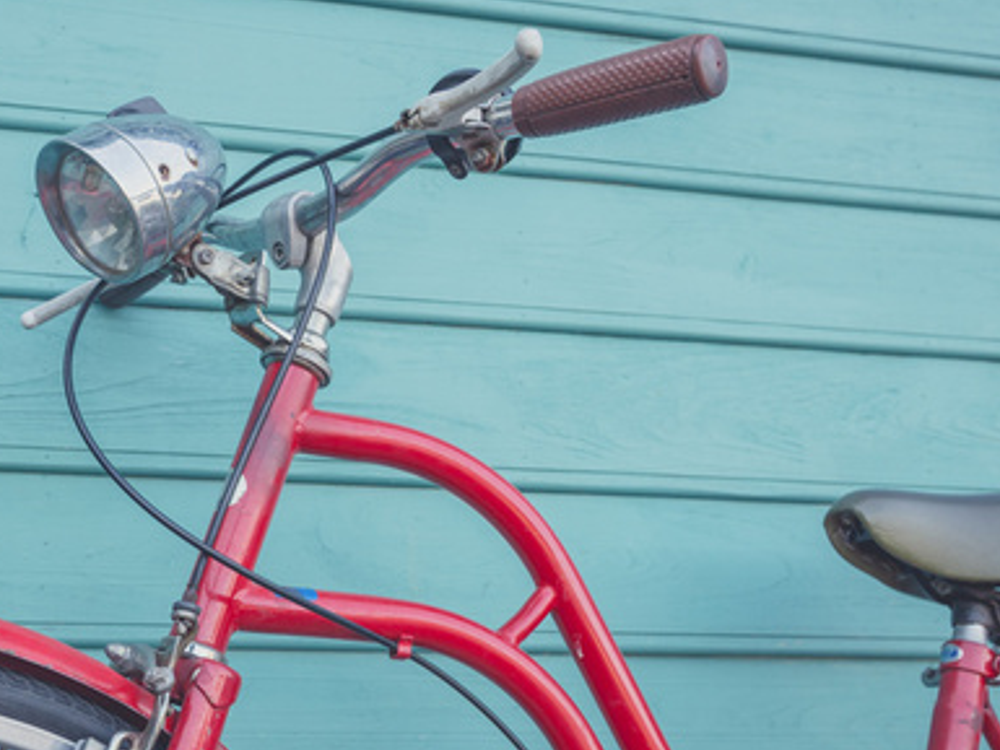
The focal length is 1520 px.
Question: In this picture, how far from the camera is the vintage bicycle lamp near <131, 190>?
Options: 0.422 m | 1.581 m | 0.817 m
Answer: 0.817 m

Question: In this picture, how far from the camera is the black brake cable near <250, 572>?
Options: 0.545 m | 0.909 m
Answer: 0.909 m

Question: In this picture, how far from the camera is the down tube near <611, 701>?
Options: 3.902 m | 2.031 m | 0.550 m | 1.057 m
Answer: 1.057 m

Question: In this picture, how far from the camera is the brown handlebar grip near <622, 86>?
Options: 0.801 m | 1.498 m
Answer: 0.801 m

Question: In this picture, how far from the camera is the spot at pixel <611, 299>?
Options: 3.240 m | 1.389 m | 2.121 m
Answer: 1.389 m

